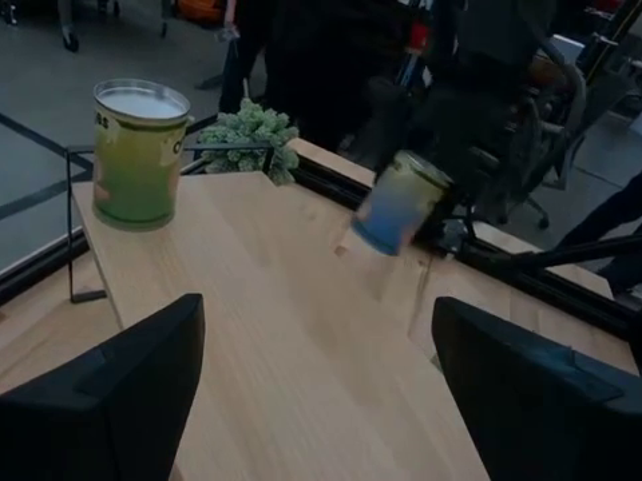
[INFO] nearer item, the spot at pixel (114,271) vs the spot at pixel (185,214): the spot at pixel (114,271)
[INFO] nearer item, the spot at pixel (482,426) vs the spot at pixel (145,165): the spot at pixel (482,426)
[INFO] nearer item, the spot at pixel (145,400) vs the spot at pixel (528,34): the spot at pixel (145,400)
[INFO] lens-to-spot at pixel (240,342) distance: 29 centimetres
